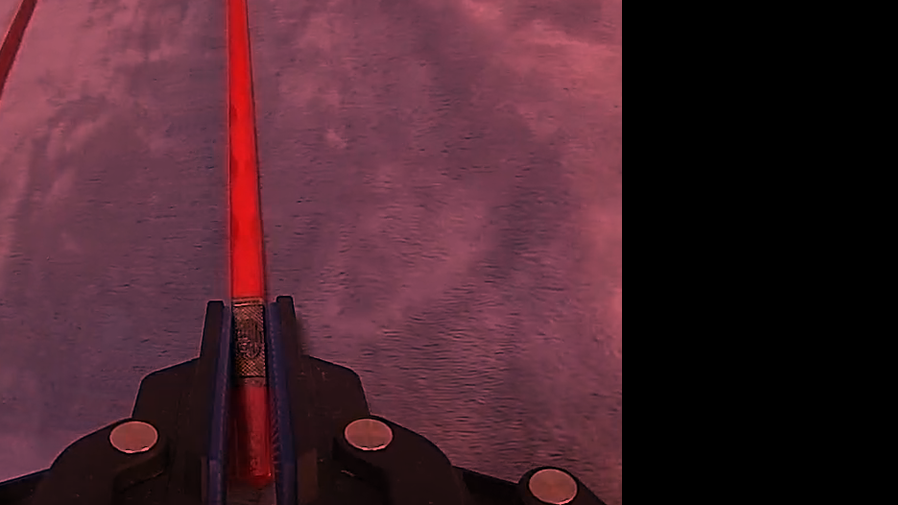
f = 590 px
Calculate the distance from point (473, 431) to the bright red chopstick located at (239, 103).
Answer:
10.4 cm
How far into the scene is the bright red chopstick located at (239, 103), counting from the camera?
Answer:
16.0 cm
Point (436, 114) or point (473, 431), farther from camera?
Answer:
Point (436, 114)
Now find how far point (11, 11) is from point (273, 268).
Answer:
18.1 cm
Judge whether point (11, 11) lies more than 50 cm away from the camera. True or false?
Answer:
False
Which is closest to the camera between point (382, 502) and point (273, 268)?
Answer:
Point (382, 502)
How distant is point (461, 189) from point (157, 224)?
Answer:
7.7 cm
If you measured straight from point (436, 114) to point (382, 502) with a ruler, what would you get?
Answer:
10.6 cm
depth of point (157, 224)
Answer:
15.2 cm
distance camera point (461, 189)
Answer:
14.0 cm
